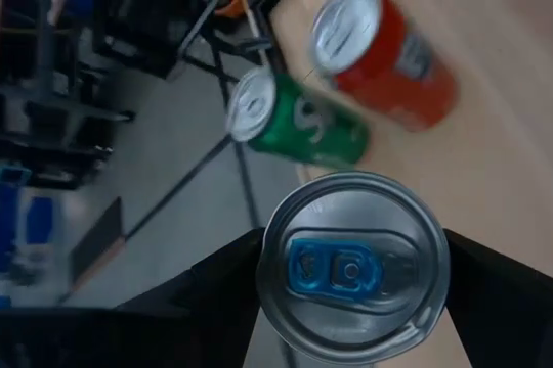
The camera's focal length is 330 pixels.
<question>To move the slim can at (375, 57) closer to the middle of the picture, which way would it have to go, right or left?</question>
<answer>left</answer>
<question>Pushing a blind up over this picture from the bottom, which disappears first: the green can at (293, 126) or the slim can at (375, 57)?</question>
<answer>the green can</answer>
